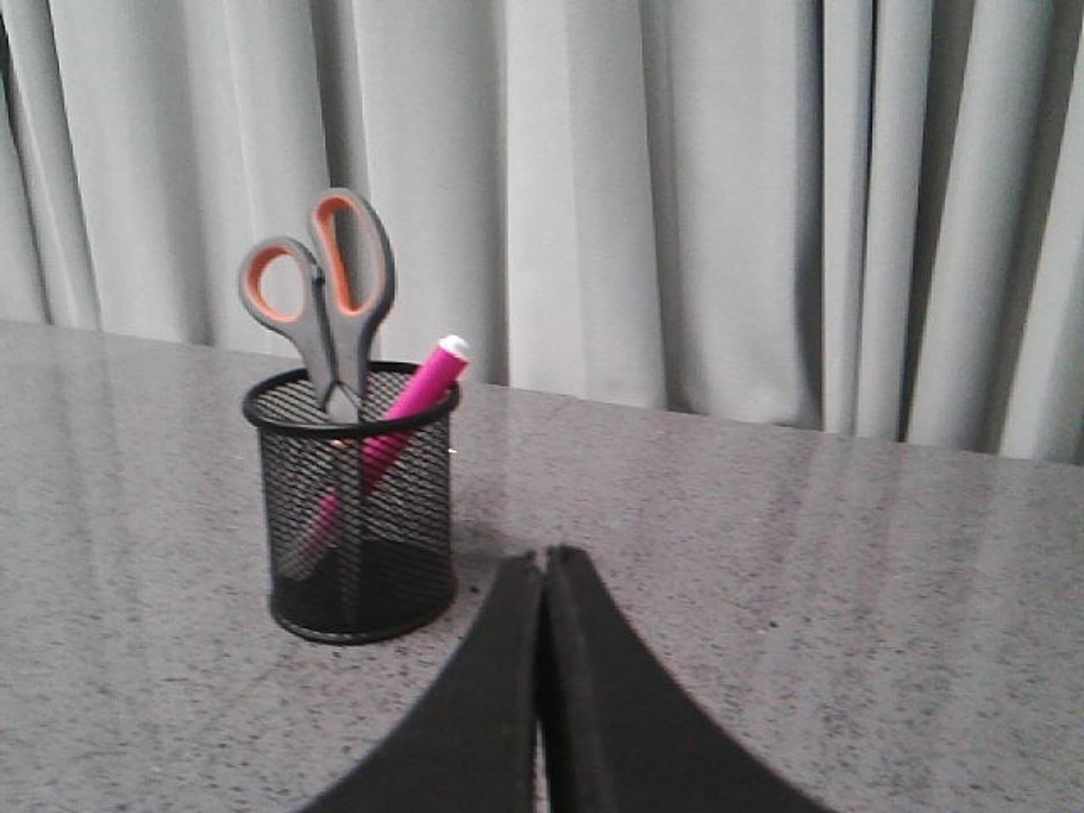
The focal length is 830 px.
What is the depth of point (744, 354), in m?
0.620
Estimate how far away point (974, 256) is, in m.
0.539
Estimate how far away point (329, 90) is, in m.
0.671
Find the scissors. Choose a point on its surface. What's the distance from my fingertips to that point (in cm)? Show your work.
Where the fingertips would meet: pixel (553, 614), depth ≈ 11.7 cm
Scissors: pixel (332, 329), depth ≈ 37.1 cm
Ahead = object depth - fingertip depth = 37.1 - 11.7 = 25.4 cm
Right of the fingertips ≈ -9.7 cm
Down from the fingertips ≈ -5.9 cm
Distance = √(ahead² + right² + down²) = √(25.4² + (-9.7)² + (-5.9)²) = 27.8 cm
